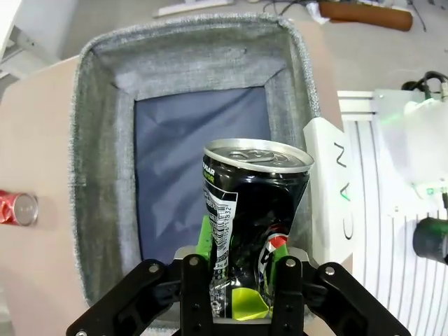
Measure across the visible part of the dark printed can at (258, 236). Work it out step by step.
Real span: about 7.5 cm
Edges: (258, 140), (258, 289)
Span in pixels = 289 - 140 = 149 px
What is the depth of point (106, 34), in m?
0.215
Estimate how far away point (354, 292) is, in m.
0.086
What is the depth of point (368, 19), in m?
1.025
